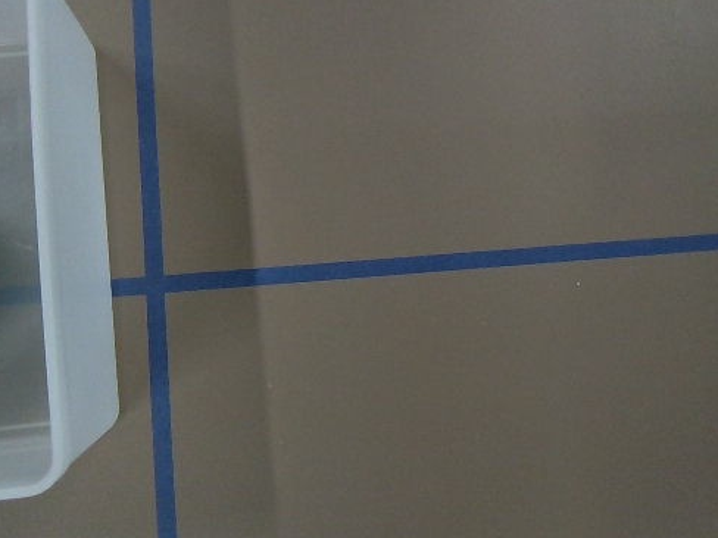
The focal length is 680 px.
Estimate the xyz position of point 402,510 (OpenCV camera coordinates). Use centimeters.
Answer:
(2.4, 13.3, 38.1)

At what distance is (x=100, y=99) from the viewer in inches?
15.34

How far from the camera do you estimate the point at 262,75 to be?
1.290 feet

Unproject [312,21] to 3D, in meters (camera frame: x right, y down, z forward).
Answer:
(-0.027, -0.144, 0.396)

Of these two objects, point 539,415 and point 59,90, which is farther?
point 539,415

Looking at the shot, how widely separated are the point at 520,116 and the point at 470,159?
0.131 feet

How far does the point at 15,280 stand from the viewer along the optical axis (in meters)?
0.383

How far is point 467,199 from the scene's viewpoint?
15.46 inches

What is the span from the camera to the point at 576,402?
1.271ft

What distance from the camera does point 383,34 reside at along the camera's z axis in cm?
39.7

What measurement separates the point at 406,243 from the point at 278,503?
0.522 ft

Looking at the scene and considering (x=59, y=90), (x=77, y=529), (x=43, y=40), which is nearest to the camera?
(x=43, y=40)

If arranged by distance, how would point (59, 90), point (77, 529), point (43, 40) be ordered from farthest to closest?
1. point (77, 529)
2. point (59, 90)
3. point (43, 40)

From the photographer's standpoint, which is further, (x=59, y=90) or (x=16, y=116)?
(x=16, y=116)

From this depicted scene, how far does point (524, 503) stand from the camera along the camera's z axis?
383mm

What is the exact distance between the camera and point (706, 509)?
0.386 meters

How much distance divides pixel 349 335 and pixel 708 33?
0.285 m

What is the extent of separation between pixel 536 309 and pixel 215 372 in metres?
0.184

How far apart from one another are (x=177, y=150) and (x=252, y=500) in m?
0.198

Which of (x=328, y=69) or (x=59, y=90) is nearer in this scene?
(x=59, y=90)

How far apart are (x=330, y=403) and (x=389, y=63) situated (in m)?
0.198

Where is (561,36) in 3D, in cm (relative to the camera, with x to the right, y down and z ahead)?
(12.1, -14.0, 40.0)

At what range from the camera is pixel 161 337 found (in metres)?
0.383
